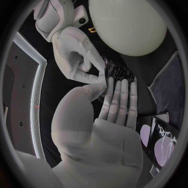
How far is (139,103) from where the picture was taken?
206 millimetres

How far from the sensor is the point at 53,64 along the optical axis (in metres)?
0.815

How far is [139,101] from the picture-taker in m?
0.199

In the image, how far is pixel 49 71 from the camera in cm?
79.7

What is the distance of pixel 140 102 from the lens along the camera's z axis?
0.197 meters

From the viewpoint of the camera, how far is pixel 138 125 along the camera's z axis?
0.195 meters

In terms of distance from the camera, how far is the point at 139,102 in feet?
0.677

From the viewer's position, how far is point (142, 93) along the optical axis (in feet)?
0.591

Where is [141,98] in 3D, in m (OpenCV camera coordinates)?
(0.212, 0.014, 0.189)
